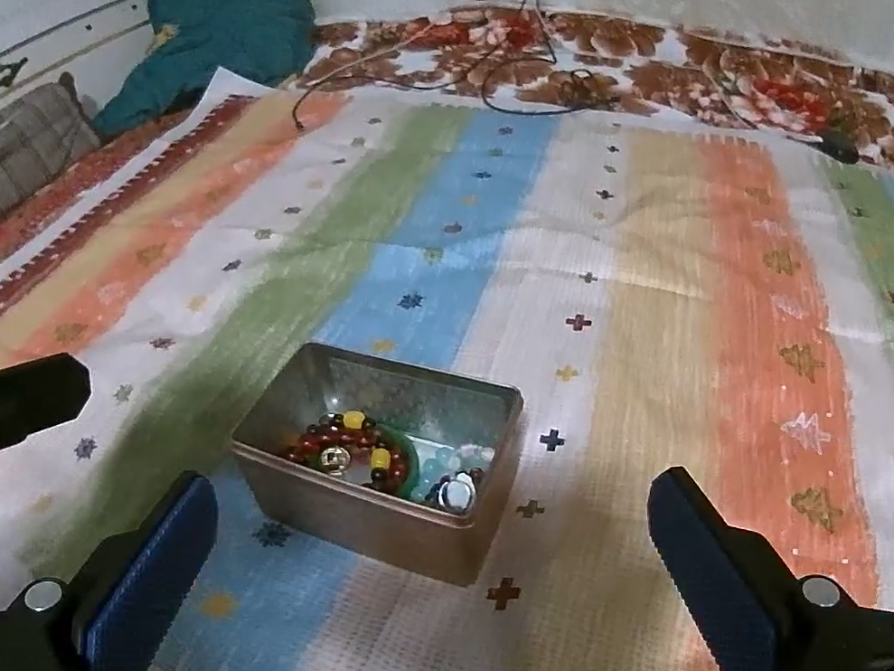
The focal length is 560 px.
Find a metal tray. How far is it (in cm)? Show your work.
Position in the image: (435, 406)
Endpoints: (347, 547), (400, 362)
Apparent size = sqrt((400 - 347)^2 + (547 - 362)^2) = 192 px
Actual size: about 11.2 cm
Depth = focal length * actual size / apparent size = 560 * 11.2 / 192 = 32.7 cm
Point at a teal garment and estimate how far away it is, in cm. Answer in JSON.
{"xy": [239, 14], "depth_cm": 97.1}
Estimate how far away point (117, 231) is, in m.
0.604
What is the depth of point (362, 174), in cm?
64.6
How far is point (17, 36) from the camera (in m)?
0.760
